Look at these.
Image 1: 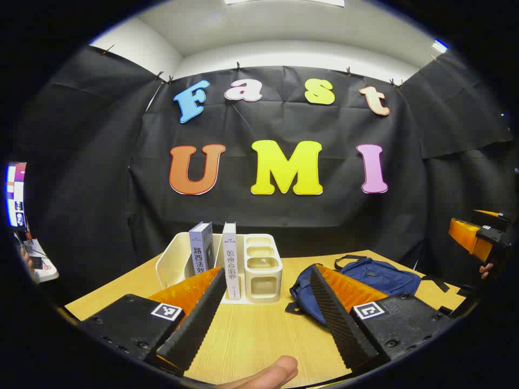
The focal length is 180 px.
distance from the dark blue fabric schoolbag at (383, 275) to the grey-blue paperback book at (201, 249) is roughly 535mm
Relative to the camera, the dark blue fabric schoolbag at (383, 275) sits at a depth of 366mm.
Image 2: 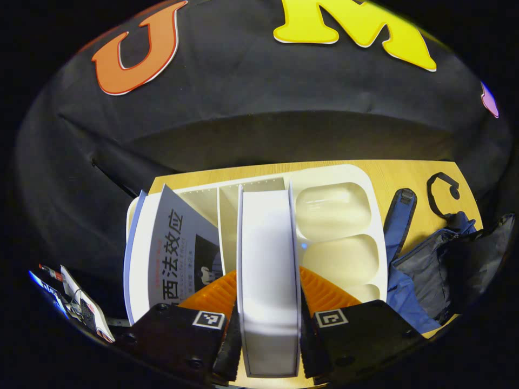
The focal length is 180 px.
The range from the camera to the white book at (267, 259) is 111mm.
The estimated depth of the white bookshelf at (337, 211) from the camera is 179mm.
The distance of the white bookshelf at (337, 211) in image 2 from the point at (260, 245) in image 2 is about 108mm.
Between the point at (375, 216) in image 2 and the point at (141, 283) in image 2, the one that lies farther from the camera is the point at (375, 216) in image 2.
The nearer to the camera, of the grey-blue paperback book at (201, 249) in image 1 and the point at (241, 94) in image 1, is the grey-blue paperback book at (201, 249) in image 1.
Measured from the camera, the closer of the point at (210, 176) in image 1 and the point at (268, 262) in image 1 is the point at (268, 262) in image 1.
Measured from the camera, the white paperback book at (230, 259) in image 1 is 393mm away.
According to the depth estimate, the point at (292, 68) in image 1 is 813mm from the camera.
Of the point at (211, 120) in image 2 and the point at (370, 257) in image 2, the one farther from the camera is the point at (211, 120) in image 2.
